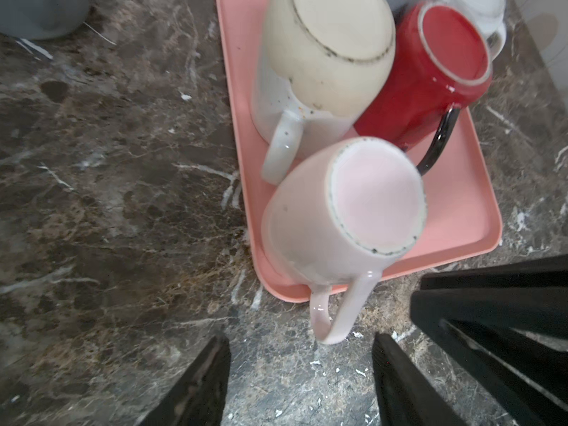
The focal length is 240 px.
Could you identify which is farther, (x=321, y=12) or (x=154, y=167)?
(x=154, y=167)

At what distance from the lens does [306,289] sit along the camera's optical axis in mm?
187

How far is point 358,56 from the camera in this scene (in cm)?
13.0

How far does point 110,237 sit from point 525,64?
561mm

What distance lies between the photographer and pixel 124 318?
0.541ft

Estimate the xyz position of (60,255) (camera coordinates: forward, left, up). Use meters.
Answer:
(0.165, 0.143, -0.026)

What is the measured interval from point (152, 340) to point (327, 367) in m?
0.128

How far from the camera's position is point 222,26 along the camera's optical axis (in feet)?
0.692

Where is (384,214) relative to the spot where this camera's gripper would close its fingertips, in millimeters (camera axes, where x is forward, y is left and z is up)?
(8, -38, 50)

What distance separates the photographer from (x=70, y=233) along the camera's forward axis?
168 millimetres

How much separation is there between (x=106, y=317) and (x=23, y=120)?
138 millimetres

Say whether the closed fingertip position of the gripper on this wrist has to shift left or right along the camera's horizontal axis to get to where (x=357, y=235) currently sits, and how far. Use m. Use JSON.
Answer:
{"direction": "right", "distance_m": 0.024}

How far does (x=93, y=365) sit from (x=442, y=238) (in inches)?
11.71

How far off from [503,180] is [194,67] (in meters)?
0.364

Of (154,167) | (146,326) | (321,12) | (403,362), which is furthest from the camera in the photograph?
(154,167)

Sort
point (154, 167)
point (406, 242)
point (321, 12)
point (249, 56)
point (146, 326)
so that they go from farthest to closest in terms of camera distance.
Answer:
point (249, 56) > point (154, 167) > point (146, 326) > point (321, 12) > point (406, 242)

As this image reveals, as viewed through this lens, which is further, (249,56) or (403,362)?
(249,56)

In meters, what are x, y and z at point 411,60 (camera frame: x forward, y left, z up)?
(0.162, -0.091, 0.101)

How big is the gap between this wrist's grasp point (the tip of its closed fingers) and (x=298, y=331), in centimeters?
9.9

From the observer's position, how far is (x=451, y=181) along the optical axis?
0.250 m

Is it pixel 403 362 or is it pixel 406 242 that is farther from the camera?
pixel 406 242

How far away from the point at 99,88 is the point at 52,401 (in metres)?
0.195

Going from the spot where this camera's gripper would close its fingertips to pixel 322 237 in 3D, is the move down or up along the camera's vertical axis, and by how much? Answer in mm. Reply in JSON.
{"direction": "up", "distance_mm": 41}

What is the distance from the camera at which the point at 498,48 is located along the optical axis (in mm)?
232

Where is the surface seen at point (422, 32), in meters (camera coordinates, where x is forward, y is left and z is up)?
(0.161, -0.099, 0.119)

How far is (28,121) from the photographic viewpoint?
0.580 feet

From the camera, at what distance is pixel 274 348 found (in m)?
0.180
